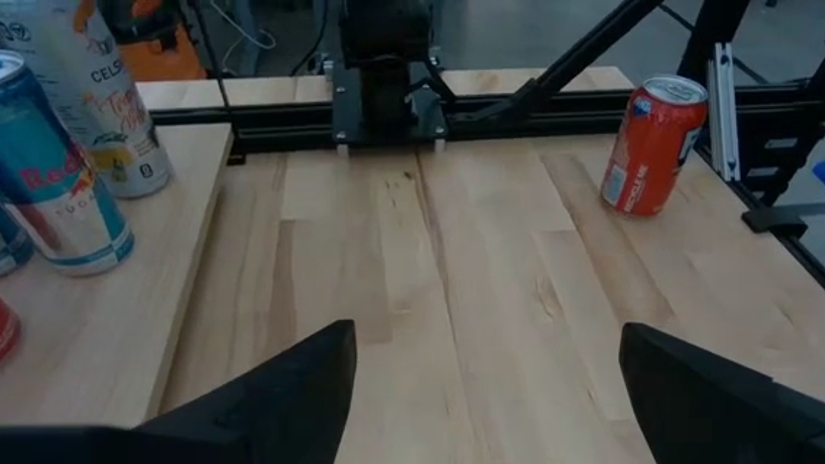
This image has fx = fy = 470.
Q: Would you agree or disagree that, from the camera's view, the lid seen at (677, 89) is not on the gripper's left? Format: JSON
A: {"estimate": "agree"}
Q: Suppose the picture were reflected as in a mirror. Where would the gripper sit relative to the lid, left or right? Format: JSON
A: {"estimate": "right"}
